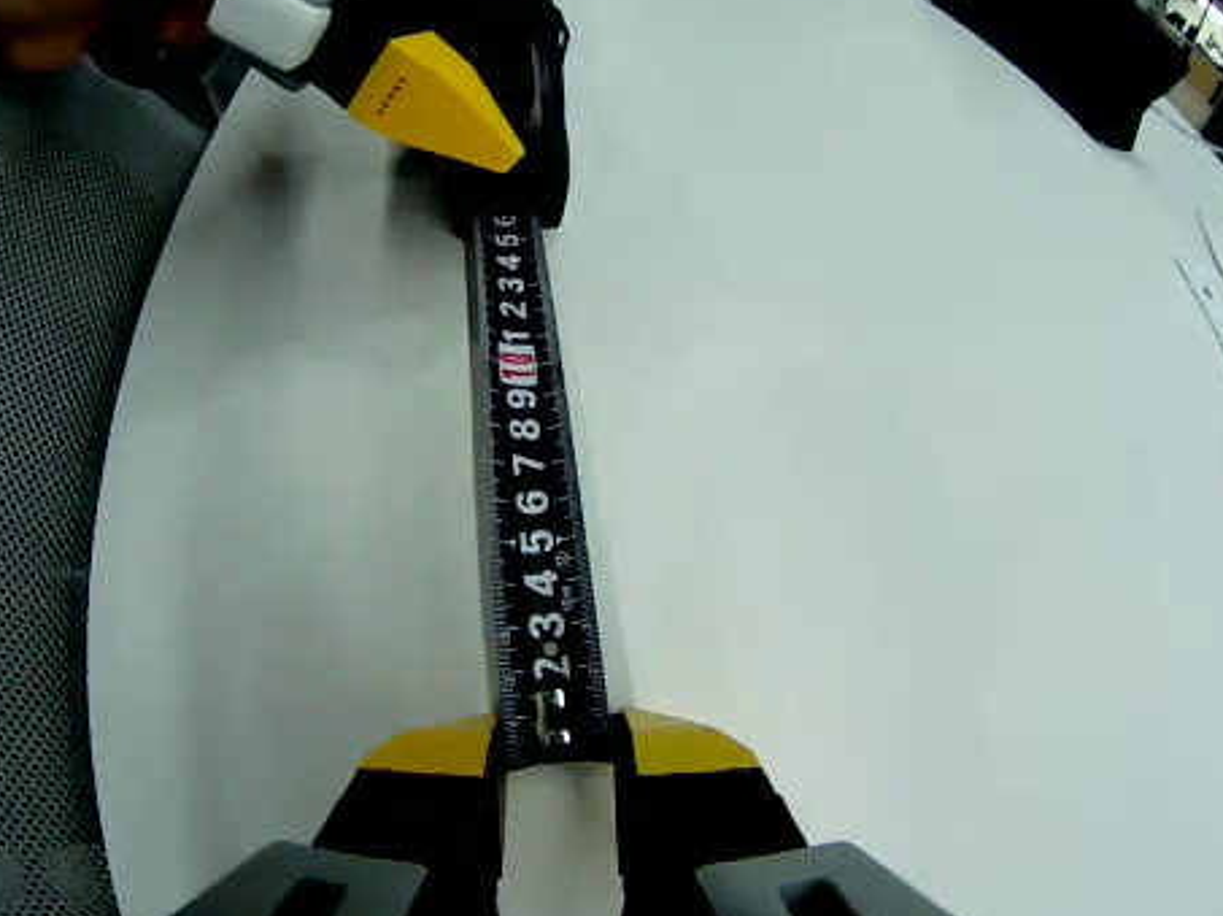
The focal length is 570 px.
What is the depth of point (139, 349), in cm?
18.5
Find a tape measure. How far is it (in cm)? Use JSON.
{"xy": [541, 620], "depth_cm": 12.2}
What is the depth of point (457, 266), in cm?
18.4
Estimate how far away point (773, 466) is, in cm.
14.7
